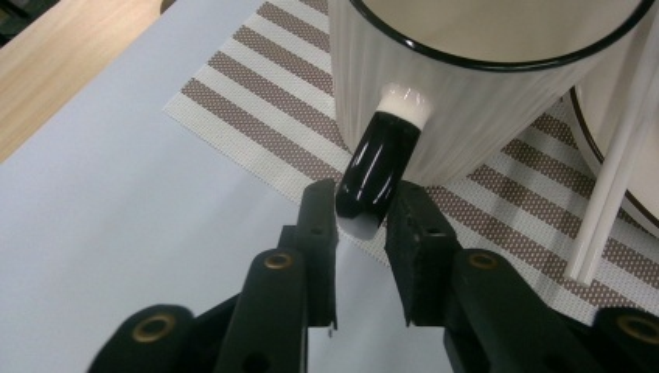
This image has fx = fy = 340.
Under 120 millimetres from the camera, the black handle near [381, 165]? Yes.
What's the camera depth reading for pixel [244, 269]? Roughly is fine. About 159 millimetres.
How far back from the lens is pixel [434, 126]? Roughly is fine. About 105 millimetres.
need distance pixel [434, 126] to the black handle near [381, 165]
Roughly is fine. About 32 millimetres.
